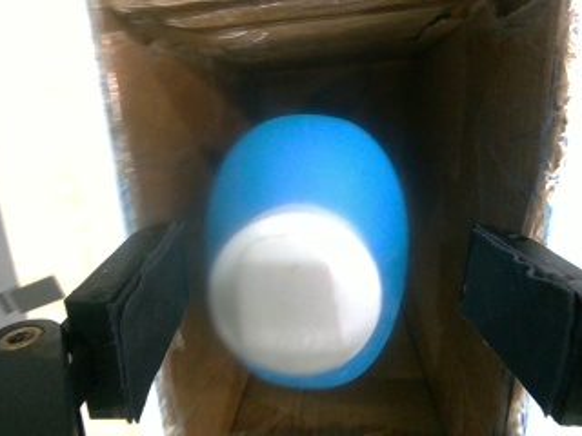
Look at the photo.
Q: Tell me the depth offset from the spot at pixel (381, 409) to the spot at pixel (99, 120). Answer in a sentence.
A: The extra depth of the spot at pixel (99, 120) over the spot at pixel (381, 409) is 97mm.
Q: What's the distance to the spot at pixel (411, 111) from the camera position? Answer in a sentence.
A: In this image, the depth of the spot at pixel (411, 111) is roughly 211mm.
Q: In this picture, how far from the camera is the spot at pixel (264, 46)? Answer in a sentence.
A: In this image, the depth of the spot at pixel (264, 46) is roughly 161mm.
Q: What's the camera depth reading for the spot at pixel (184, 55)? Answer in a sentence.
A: The depth of the spot at pixel (184, 55) is 130mm.
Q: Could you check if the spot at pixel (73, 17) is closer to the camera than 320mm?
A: Yes
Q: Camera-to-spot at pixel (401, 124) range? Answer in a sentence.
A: Looking through the camera, the spot at pixel (401, 124) is about 231mm away.
